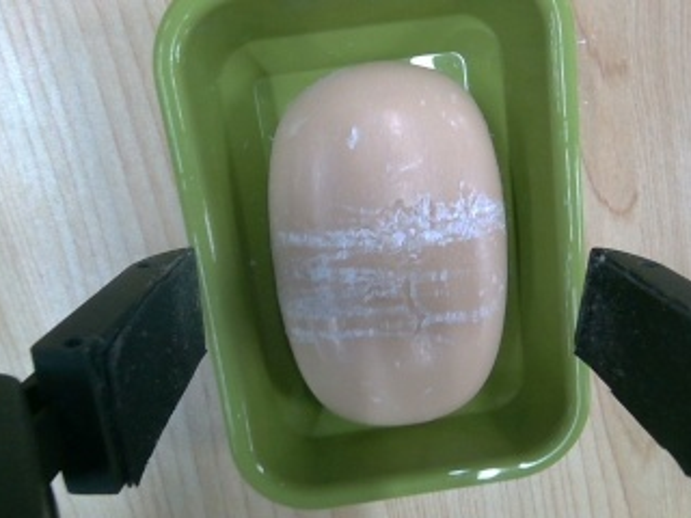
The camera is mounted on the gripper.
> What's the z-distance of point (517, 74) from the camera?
As far as I can tell, point (517, 74) is 10.6 cm from the camera.
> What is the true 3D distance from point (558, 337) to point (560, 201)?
The direct distance between point (558, 337) and point (560, 201) works out to 3.3 cm.
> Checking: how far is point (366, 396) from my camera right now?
Measured from the camera, point (366, 396) is 11.2 cm away.
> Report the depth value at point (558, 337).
As far as I can tell, point (558, 337) is 11.1 cm from the camera.
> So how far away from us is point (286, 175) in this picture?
From the lens, point (286, 175) is about 10.4 cm away.
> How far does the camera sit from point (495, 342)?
Point (495, 342) appears at a camera distance of 11.3 cm.
